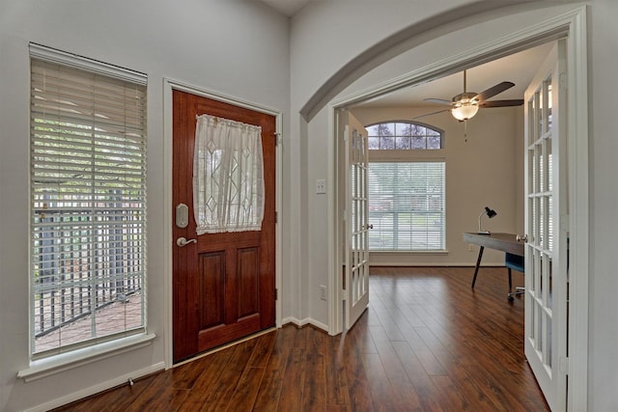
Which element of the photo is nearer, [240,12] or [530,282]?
[530,282]

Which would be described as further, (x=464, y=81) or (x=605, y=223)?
(x=464, y=81)

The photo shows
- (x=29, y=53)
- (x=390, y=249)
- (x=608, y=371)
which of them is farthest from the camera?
(x=390, y=249)

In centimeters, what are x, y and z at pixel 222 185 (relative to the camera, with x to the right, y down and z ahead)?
(-69, -16, 241)

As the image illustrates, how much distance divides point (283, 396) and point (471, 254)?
5.00 m

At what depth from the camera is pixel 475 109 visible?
3797 millimetres

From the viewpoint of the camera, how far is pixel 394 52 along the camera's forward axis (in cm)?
223

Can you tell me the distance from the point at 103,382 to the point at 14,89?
5.68 ft

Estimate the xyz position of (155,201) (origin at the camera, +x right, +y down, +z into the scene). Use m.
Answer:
(-1.04, -0.03, 2.07)

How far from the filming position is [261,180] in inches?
105

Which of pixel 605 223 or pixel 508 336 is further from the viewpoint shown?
pixel 508 336

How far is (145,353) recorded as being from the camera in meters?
2.02

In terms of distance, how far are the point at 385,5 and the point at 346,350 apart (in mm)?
2575

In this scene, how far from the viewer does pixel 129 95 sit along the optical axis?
78.5 inches

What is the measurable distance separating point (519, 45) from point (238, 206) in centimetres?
212

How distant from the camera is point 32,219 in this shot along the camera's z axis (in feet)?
5.37

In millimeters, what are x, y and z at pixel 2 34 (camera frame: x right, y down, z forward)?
(-1553, -871, 1536)

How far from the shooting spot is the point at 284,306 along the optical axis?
2.87 metres

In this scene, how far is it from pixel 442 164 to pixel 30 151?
18.9ft

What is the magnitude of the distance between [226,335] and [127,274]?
0.92 m

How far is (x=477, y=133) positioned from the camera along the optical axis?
5.64 m

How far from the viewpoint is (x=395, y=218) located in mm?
5840

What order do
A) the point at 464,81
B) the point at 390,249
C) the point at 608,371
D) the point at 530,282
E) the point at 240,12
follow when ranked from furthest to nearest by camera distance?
the point at 390,249, the point at 464,81, the point at 240,12, the point at 530,282, the point at 608,371
